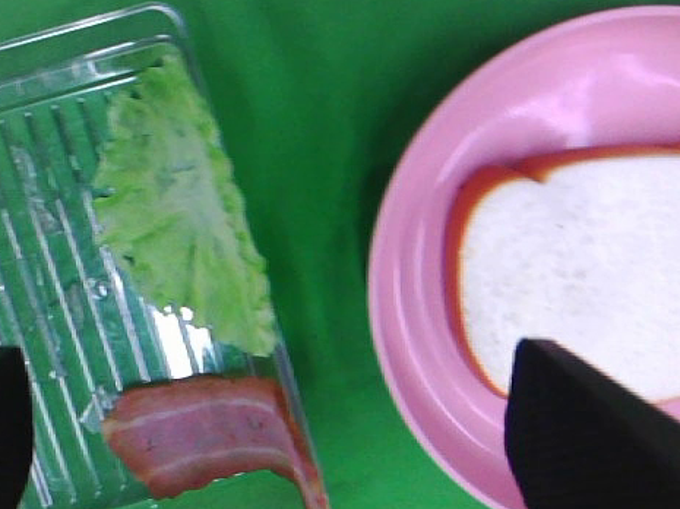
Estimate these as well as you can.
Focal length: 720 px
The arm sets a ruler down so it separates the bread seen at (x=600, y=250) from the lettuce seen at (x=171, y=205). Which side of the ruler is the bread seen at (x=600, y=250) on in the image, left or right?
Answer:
right
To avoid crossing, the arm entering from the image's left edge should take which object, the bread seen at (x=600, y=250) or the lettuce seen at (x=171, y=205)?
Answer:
the lettuce
